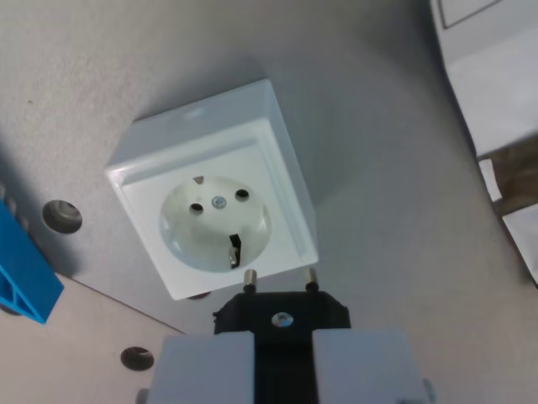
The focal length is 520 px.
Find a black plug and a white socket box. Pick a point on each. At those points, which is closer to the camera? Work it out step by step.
Black plug: pixel (282, 316), depth ≈ 11.9 cm
White socket box: pixel (214, 220), depth ≈ 20.2 cm
Depths: 11.9 < 20.2
Closer: black plug
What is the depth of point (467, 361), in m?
0.278
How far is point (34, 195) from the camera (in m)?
0.236
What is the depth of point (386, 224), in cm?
23.9
